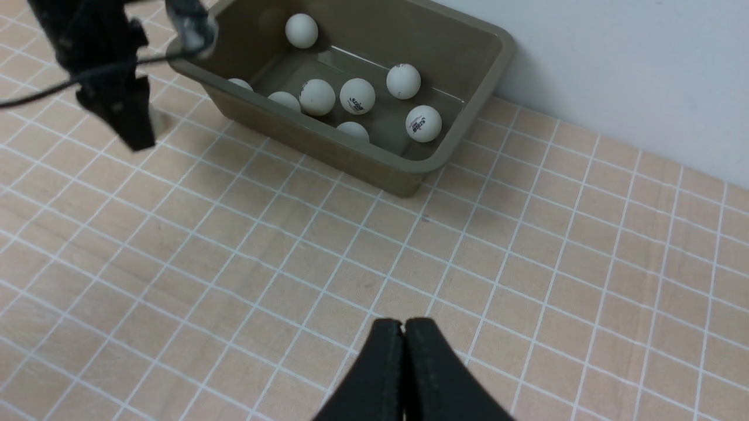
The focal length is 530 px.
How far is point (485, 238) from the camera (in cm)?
53.2
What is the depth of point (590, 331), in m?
0.48
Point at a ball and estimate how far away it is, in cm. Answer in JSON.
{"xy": [422, 120], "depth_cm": 56.5}
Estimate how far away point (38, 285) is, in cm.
48.1
